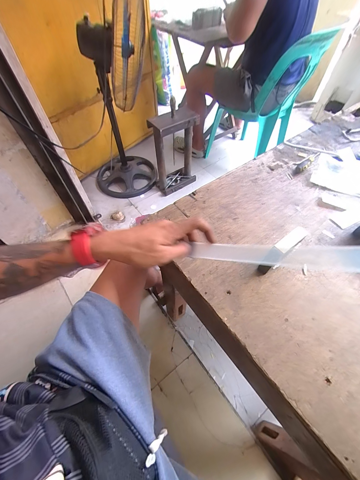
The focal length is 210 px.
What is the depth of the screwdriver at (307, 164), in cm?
53.9
